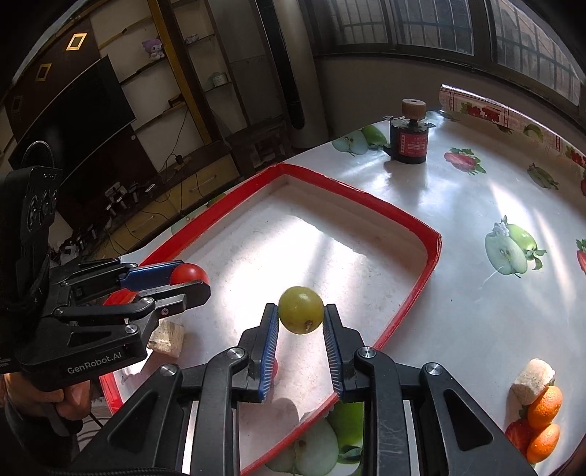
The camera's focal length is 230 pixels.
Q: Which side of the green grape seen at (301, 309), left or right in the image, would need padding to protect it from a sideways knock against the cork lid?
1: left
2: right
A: 2
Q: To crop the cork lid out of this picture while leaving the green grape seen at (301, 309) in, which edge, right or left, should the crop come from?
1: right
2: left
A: 1
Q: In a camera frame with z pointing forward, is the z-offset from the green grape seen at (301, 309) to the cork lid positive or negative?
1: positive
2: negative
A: 1
